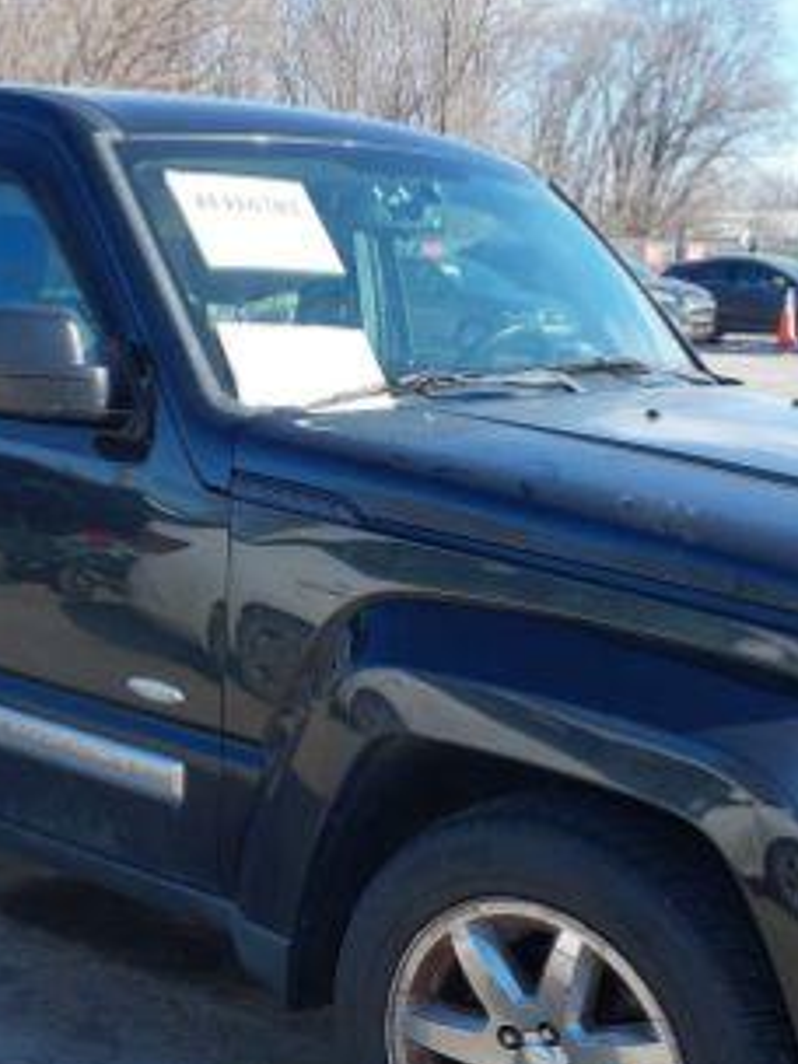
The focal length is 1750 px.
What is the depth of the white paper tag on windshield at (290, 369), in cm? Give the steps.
Edges: (227, 364), (380, 364)
Real size: about 29.6 cm
Size in the image = 380 - 227 = 153 px
Distance = focal length * real size / size in the image = 1750 * 29.6 / 153 = 338.6 cm
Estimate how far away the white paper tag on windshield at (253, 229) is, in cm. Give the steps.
Edges: (164, 171), (343, 275)
Real size: about 42.0 cm
Size in the image = sqrt((343 - 164)^2 + (275 - 171)^2) = 207 px
Distance = focal length * real size / size in the image = 1750 * 42.0 / 207 = 355.1 cm
